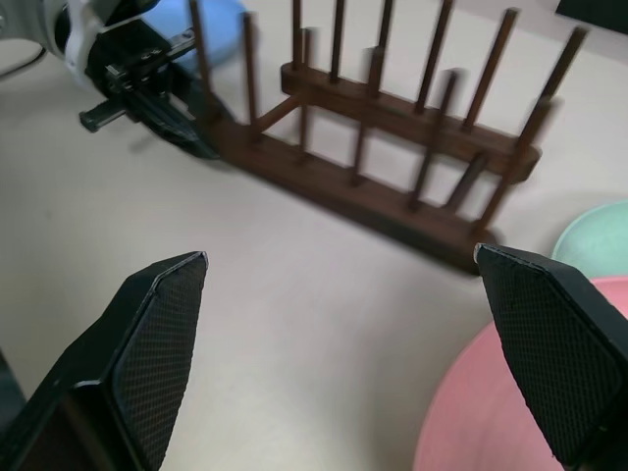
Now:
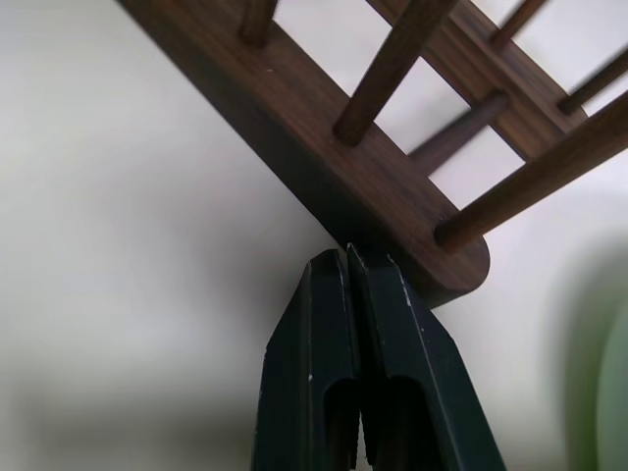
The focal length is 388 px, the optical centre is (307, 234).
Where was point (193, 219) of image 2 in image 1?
[361, 240]
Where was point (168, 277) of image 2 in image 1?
[357, 260]
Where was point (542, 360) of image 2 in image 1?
hidden
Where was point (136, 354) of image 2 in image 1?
[354, 285]
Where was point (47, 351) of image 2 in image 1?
[326, 285]
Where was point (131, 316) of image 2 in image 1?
[349, 274]
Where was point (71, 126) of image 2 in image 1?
[309, 216]
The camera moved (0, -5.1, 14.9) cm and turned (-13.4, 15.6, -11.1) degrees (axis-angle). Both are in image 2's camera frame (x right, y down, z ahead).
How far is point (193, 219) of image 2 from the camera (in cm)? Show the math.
Match in image 1: (361, 240)
Lens distortion: small
With the camera's turn undone = (361, 240) rotated by (13.4, -15.6, 11.1) degrees = (262, 148)
Parallax in y = 148 - 219 = -71 px
Pixels from centre = 148 - 234 = -86 px
Depth = (focal length * move down - pixels from centre * move ahead) / parallax = (388 * (-5.1) - (-86) * 14.9) / (-71) = (-1978.8 - (-1281.4)) / (-71) = -697.4 / (-71) = 9.8 cm
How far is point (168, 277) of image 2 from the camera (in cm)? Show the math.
Match in image 1: (357, 260)
Lens distortion: small
With the camera's turn undone = (357, 260) rotated by (13.4, -15.6, 11.1) degrees = (254, 167)
Parallax in y = 167 - 277 = -110 px
Pixels from centre = 167 - 234 = -67 px
Depth = (focal length * move down - pixels from centre * move ahead) / parallax = (388 * (-5.1) - (-67) * 14.9) / (-110) = (-1978.8 - (-998.3)) / (-110) = -980.5 / (-110) = 8.9 cm
